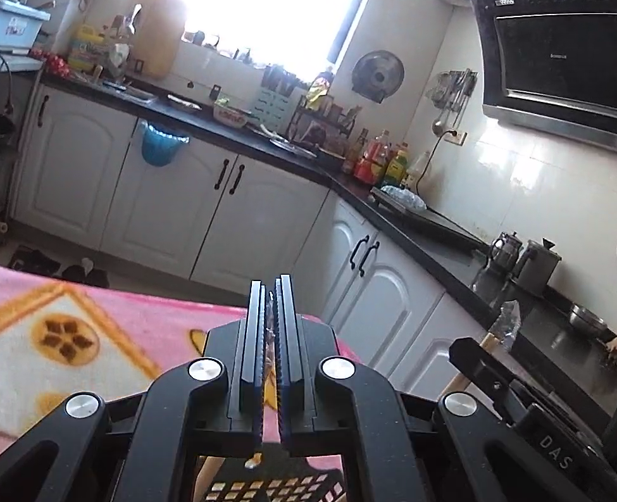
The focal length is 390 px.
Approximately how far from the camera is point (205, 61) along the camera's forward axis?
1.78 metres

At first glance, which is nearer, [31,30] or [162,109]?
[31,30]

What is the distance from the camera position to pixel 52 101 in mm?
1156

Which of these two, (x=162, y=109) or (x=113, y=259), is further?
(x=113, y=259)

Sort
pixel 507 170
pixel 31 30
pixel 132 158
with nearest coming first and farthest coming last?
pixel 31 30 < pixel 132 158 < pixel 507 170

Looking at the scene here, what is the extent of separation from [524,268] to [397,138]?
128.2 centimetres

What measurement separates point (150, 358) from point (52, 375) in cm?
13.9

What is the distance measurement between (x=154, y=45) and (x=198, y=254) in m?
1.06

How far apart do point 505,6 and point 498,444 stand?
1.67 m

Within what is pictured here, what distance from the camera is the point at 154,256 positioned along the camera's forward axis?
1.55m

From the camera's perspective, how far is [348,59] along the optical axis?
1.96 meters

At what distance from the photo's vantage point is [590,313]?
888 mm

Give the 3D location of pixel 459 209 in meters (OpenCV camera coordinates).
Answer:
(0.701, -0.173, 1.704)

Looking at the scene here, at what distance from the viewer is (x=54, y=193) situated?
1308 millimetres

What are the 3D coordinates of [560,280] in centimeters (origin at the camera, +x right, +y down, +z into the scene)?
(87.9, 12.9, 115.0)

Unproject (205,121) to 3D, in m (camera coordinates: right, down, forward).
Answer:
(-0.421, -0.530, 1.507)

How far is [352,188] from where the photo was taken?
1.54m

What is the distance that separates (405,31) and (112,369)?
2.26m

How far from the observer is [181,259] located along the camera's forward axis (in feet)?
5.21

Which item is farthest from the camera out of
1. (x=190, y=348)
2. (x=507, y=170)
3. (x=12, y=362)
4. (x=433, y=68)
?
(x=433, y=68)

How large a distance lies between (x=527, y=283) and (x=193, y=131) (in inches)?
51.25

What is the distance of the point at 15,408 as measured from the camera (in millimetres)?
286

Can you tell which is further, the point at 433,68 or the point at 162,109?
the point at 433,68
